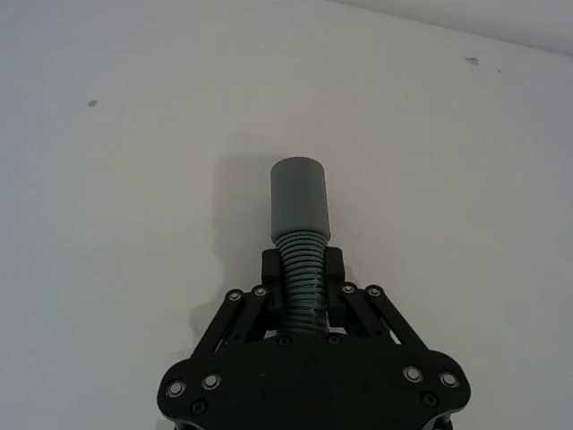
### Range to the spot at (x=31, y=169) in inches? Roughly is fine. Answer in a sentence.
The estimated depth of the spot at (x=31, y=169) from the camera is 8 inches.

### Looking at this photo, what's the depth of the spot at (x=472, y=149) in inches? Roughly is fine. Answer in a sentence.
The spot at (x=472, y=149) lies at roughly 9 inches from the camera.

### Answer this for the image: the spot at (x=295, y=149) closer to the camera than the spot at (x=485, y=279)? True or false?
false

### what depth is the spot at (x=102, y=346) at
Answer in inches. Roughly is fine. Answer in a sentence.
The camera is separated from the spot at (x=102, y=346) by 7 inches.

